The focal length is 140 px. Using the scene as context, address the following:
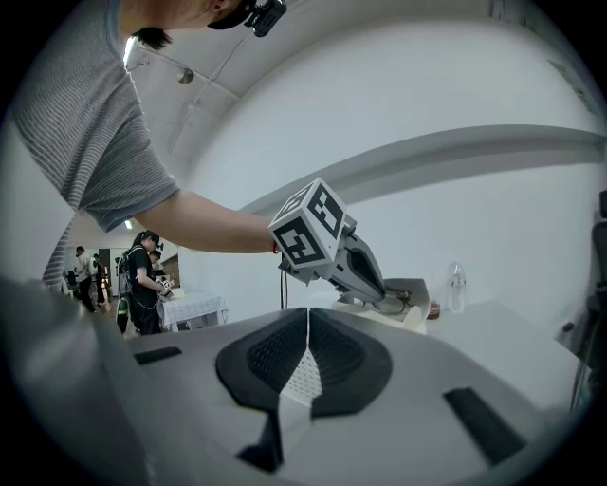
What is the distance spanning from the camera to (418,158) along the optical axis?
20.19 inches

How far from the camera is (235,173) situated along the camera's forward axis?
1006 millimetres

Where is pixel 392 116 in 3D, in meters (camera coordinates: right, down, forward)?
(0.379, -0.536, 0.452)

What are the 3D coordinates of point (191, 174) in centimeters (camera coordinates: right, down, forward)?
(-176.5, -100.3, 175.7)

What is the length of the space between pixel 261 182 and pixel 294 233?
2.636 ft

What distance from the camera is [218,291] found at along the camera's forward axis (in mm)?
1347

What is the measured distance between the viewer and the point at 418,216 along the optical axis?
1.716 feet

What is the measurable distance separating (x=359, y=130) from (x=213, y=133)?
189.7cm

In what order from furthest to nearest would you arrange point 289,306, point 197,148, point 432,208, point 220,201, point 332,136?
1. point 197,148
2. point 220,201
3. point 289,306
4. point 332,136
5. point 432,208

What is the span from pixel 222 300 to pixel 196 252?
34.03 inches

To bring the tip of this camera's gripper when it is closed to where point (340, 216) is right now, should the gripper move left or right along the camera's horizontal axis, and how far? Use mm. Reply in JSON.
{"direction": "right", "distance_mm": 50}

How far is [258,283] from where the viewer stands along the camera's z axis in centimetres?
100.1

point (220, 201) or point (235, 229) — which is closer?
point (235, 229)

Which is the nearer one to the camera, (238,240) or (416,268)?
(238,240)

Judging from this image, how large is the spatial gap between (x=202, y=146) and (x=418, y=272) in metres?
2.725

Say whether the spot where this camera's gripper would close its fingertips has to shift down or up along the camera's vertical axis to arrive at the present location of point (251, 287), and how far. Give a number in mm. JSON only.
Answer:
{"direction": "down", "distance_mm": 320}

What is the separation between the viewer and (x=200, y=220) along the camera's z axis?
19.2cm

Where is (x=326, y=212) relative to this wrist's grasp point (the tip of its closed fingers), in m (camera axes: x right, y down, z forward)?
(0.030, -0.082, 0.046)

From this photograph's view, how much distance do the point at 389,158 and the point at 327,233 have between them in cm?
64.7

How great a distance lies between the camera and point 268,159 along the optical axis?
0.809 meters

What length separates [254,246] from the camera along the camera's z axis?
0.727 feet

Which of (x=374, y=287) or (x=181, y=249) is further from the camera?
(x=181, y=249)

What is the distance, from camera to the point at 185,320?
97.8 cm

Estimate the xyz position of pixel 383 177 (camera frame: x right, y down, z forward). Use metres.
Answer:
(0.368, -0.292, 0.596)

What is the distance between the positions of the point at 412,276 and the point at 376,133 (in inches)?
25.02

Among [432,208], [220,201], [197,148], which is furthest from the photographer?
[197,148]

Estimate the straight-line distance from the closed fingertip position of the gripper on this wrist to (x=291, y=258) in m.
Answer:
0.075
